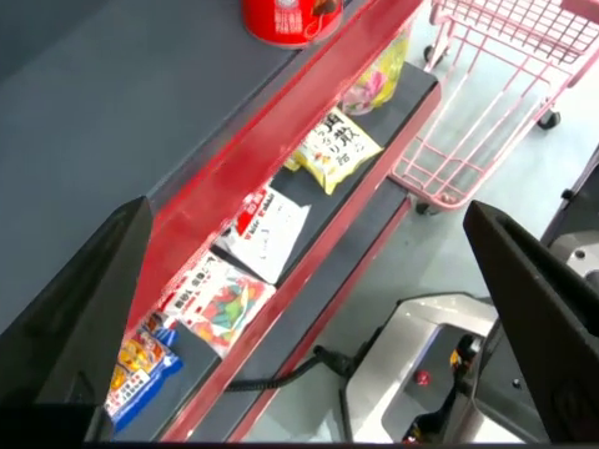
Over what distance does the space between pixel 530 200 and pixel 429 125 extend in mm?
380

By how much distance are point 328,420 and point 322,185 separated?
651 mm

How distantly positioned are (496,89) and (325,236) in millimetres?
1054

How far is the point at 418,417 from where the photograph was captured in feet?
2.731

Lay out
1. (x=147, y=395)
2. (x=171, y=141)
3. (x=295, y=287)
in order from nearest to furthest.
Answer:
(x=171, y=141)
(x=147, y=395)
(x=295, y=287)

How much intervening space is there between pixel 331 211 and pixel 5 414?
0.626m

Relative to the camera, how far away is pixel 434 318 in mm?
907

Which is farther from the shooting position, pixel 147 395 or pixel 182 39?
pixel 147 395

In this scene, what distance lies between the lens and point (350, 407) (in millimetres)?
824

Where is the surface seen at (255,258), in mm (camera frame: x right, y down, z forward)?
(-68, 53, 615)

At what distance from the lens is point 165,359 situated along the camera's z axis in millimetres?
544

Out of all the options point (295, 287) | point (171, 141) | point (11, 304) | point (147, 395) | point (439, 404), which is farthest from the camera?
point (439, 404)

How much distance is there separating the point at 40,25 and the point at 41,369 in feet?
0.956

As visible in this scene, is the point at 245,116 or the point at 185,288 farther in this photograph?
the point at 185,288

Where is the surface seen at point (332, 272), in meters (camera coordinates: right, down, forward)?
(0.084, 0.126, 1.059)

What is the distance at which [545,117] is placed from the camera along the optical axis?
1.367m

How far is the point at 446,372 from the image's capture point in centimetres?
87.2

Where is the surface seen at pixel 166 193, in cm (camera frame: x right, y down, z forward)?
(-7.1, -1.6, 21.3)

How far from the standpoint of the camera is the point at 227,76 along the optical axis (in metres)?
0.246

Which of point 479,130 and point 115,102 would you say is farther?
point 479,130

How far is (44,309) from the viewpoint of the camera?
0.265 feet

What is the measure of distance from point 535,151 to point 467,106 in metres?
0.258

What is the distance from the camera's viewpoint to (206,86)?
0.243m
